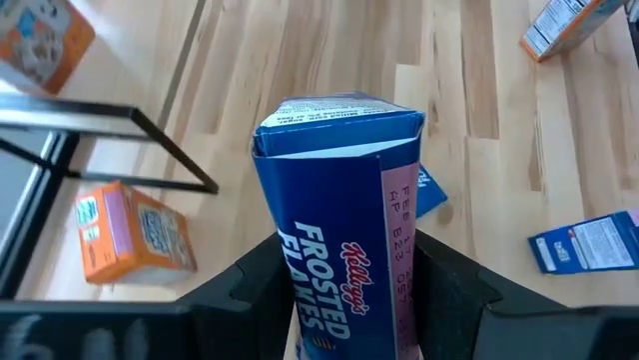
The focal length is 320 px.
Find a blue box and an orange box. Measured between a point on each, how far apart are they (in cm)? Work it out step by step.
Blue box: pixel (593, 245), depth ≈ 26.9 cm
Orange box: pixel (132, 230), depth ≈ 26.1 cm
Offset in the image plane ≈ 38.3 cm
Depth offset = 26.9 − 26.1 = 0.8 cm
Straight-line distance = √(offset in the image plane² + depth offset²) = √(38.3² + 0.8²) = 38.3 cm
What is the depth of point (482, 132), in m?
0.41
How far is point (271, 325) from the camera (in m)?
0.07
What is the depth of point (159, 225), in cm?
31.3
